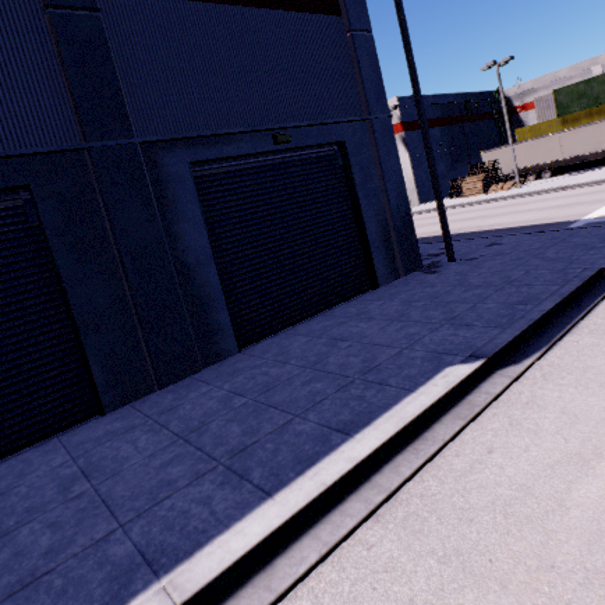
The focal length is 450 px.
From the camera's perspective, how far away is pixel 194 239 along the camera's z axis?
9693 millimetres

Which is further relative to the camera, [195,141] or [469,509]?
[195,141]

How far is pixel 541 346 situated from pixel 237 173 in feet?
24.6

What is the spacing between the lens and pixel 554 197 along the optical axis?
25889 mm

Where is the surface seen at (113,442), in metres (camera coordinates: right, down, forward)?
(-2.96, 2.15, 7.30)

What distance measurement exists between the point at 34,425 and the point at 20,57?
6.56m

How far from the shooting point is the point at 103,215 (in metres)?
8.53

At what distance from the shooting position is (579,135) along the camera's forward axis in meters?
37.4

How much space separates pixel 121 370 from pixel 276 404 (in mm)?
3588

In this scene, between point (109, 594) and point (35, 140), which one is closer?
point (109, 594)

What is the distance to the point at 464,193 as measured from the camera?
40.7 m

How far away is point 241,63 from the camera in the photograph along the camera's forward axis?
1024 cm

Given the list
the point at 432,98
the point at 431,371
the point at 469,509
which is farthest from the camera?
the point at 432,98

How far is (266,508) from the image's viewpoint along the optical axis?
4.76 m

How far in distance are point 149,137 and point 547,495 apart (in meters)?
8.63

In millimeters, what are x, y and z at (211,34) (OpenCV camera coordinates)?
(-2105, -6219, 9737)

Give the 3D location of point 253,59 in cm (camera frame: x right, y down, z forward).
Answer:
(-121, -601, 1043)

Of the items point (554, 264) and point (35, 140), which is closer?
point (35, 140)

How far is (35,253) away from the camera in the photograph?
26.8ft

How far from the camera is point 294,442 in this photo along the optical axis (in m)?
5.90

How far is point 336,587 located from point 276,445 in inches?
83.0

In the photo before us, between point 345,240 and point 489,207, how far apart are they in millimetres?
20392

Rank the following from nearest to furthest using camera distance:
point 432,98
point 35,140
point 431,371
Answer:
point 431,371
point 35,140
point 432,98
